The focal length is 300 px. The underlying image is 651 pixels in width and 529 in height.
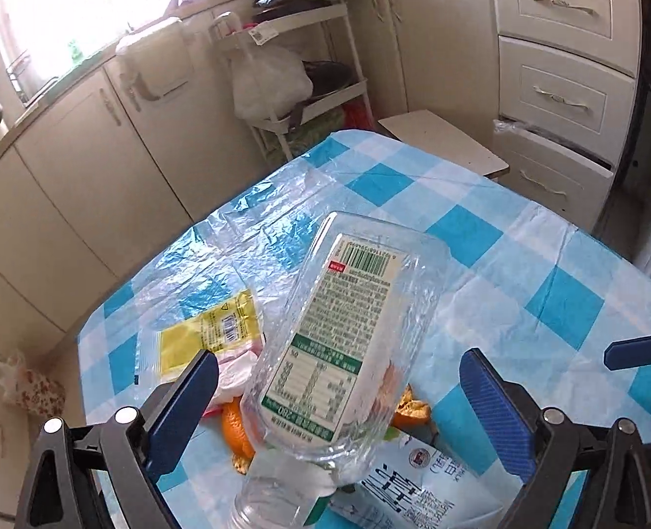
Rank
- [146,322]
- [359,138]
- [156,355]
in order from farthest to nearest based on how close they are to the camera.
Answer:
[359,138] → [146,322] → [156,355]

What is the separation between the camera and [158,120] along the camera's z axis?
737mm

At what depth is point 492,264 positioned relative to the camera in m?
0.216

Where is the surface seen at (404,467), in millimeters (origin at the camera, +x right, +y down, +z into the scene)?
(36, 96, 116)

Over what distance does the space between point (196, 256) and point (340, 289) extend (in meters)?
0.257

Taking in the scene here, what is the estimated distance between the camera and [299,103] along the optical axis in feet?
2.385

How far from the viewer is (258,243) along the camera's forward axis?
302 mm

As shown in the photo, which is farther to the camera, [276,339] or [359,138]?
[359,138]

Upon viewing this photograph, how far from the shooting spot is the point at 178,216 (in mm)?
966

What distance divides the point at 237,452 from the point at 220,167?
957mm

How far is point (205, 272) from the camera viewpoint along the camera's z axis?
0.971 ft

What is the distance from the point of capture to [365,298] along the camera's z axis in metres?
0.103

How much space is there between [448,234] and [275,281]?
0.158 meters

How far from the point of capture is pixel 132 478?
0.137ft

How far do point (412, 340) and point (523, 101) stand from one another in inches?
28.43

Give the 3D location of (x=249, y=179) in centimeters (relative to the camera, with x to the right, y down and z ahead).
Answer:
(-27.7, -30.8, 103.9)

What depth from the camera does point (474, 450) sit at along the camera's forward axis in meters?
0.139

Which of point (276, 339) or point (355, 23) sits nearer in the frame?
point (276, 339)

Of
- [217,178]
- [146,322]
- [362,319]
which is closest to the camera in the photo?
[362,319]

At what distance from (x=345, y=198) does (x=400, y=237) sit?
214 mm

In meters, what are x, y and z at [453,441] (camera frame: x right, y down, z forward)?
(0.076, 0.106, 0.146)

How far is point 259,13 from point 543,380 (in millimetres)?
934

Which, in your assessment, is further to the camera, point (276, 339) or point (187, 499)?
point (187, 499)
